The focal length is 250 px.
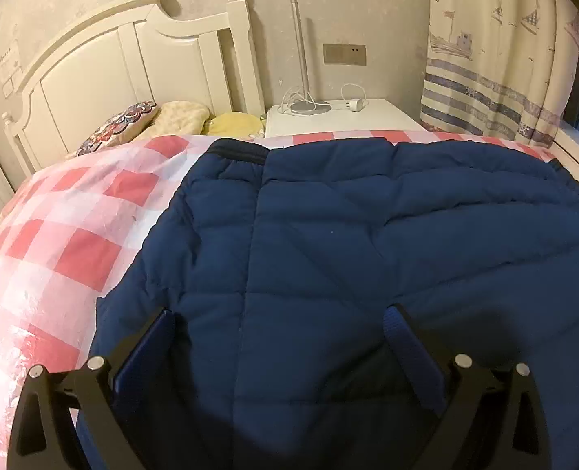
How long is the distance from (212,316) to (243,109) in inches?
41.21

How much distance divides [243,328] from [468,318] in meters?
0.14

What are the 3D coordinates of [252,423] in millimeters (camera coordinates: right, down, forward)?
(-17, 89, 93)

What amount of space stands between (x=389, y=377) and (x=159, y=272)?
0.14 m

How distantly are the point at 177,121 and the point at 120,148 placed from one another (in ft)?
1.83

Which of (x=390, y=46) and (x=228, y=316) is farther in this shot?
(x=390, y=46)

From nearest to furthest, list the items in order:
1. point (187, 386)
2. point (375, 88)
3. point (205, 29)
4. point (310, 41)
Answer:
1. point (187, 386)
2. point (205, 29)
3. point (310, 41)
4. point (375, 88)

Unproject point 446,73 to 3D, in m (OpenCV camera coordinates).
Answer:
(0.554, -0.566, 0.616)

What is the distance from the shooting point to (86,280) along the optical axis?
0.17 meters

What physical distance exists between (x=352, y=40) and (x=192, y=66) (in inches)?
26.53

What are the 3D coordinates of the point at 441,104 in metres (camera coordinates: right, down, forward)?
(0.549, -0.467, 0.692)

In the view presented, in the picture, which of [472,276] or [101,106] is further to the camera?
[101,106]

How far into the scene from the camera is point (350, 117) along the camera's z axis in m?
0.84

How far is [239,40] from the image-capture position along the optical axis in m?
0.73

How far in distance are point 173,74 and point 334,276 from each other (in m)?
1.07

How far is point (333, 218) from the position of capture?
18.2 cm

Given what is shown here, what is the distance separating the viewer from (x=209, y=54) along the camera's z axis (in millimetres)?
768

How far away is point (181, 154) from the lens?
32.8cm

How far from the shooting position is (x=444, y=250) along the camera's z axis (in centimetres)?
15.6

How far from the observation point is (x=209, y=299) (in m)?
0.14

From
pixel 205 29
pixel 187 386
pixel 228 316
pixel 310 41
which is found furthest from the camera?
pixel 310 41

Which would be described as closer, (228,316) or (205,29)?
(228,316)

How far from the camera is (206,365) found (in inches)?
4.46
